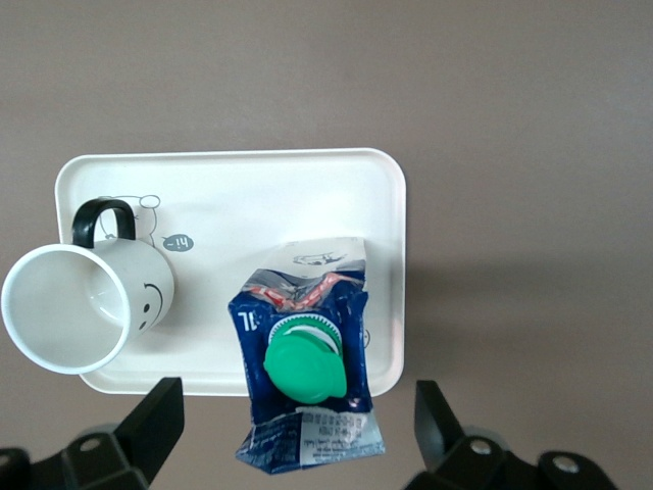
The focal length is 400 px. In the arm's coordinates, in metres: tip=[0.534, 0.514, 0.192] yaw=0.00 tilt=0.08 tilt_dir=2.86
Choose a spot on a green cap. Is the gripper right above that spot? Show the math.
Green cap: pixel (304, 366)
Where the gripper would land: (306, 379)
Offset right in the picture ≈ 0.000 m
Offset up in the picture ≈ 0.006 m
Picture right, in the arm's axes = (cos(yaw), sin(yaw)) = (cos(0.00), sin(0.00)) = (1.000, 0.000)
Picture up, in the arm's axes = (-sin(yaw), cos(yaw)) = (0.000, 1.000)
Move = offset right * picture right + offset up * picture up = 0.000 * (1.000, 0.000) + 0.006 * (0.000, 1.000) = (0.000, 0.006) m
Goal = tip + move = (0.534, 0.514) + (0.000, 0.006) = (0.534, 0.520) m
Distance to move = sqrt(0.000^2 + 0.006^2) = 0.006 m
Lined up (within 0.02 m)? 0.006 < 0.02, so yes
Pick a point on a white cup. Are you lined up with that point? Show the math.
White cup: pixel (80, 298)
Where the gripper would land: (306, 379)
Offset right in the picture ≈ -0.213 m
Offset up in the picture ≈ 0.002 m
Picture right, in the arm's axes = (cos(yaw), sin(yaw)) = (cos(0.00), sin(0.00)) = (1.000, 0.000)
Picture up, in the arm's axes = (-sin(yaw), cos(yaw)) = (0.000, 1.000)
Move = offset right * picture right + offset up * picture up = -0.213 * (1.000, 0.000) + 0.002 * (0.000, 1.000) = (-0.213, 0.002) m
Goal = tip + move = (0.534, 0.514) + (-0.213, 0.002) = (0.321, 0.516) m
Distance to move = sqrt((-0.213)^2 + 0.002^2) = 0.213 m
Lined up (within 0.02 m)? 0.213 >= 0.02, so no
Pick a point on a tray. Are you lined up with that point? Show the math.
Tray: pixel (214, 209)
Where the gripper would land: (306, 379)
Offset right in the picture ≈ -0.102 m
Offset up in the picture ≈ 0.076 m
Picture right, in the arm's axes = (cos(yaw), sin(yaw)) = (cos(0.00), sin(0.00)) = (1.000, 0.000)
Picture up, in the arm's axes = (-sin(yaw), cos(yaw)) = (0.000, 1.000)
Move = offset right * picture right + offset up * picture up = -0.102 * (1.000, 0.000) + 0.076 * (0.000, 1.000) = (-0.102, 0.076) m
Goal = tip + move = (0.534, 0.514) + (-0.102, 0.076) = (0.432, 0.590) m
Distance to move = sqrt((-0.102)^2 + 0.076^2) = 0.127 m
Lined up (within 0.02 m)? 0.127 >= 0.02, so no
